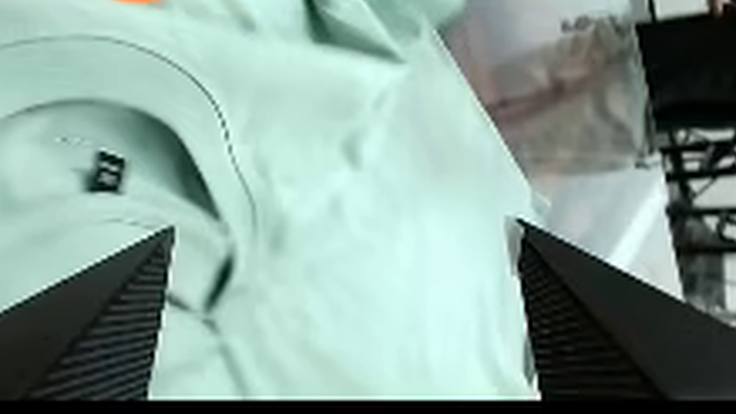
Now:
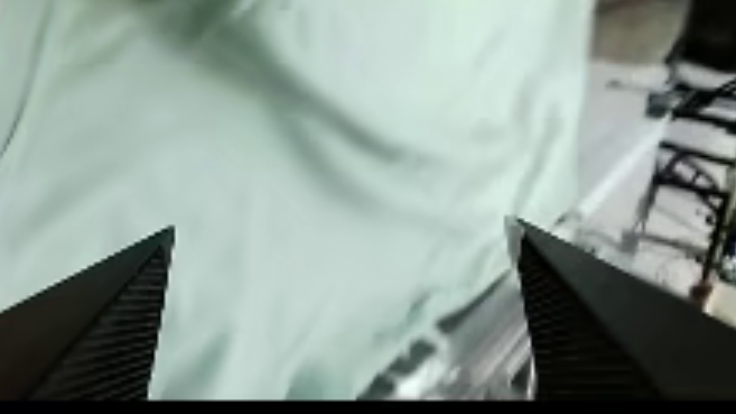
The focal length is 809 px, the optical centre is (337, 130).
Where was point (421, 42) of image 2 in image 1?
[257, 166]
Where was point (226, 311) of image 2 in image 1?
out of view
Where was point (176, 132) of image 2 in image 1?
out of view
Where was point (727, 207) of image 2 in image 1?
out of view
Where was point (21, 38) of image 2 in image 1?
out of view
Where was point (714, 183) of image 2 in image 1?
out of view
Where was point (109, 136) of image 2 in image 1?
out of view
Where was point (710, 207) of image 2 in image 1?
out of view
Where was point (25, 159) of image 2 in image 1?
out of view
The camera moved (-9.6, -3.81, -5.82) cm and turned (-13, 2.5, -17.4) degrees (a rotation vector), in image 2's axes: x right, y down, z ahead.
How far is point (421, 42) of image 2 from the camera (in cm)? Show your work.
Same point in image 1: (257, 166)
Lens distortion: small
Corrected for the turn = (257, 166) rotated by (13, -2.5, 17.4) degrees = (241, -49)
Parallax in x = 241 - 421 = -180 px
Pixels from centre = 241 - 337 = -96 px
Depth = (focal length * move right - pixels from centre * move ahead) / parallax = (809 * (-9.6) - (-96) * (-5.82)) / (-180) = (-7766.4 - 558.72) / (-180) = -8325.12 / (-180) = 46.3 cm
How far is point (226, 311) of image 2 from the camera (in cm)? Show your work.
Same point in image 1: out of view, so can't triangulate
Depth ≈ 36.6 cm
